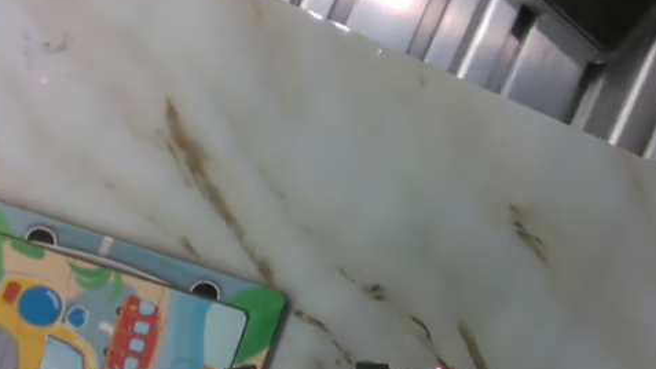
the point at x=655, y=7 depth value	11.3 in
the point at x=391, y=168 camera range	11.4 in
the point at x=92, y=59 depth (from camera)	10.9 in
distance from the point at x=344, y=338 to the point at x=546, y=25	6.8 in
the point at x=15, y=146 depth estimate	10.9 in
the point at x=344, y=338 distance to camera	11.5 in
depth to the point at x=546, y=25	11.5 in
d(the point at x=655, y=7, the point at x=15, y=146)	11.6 in
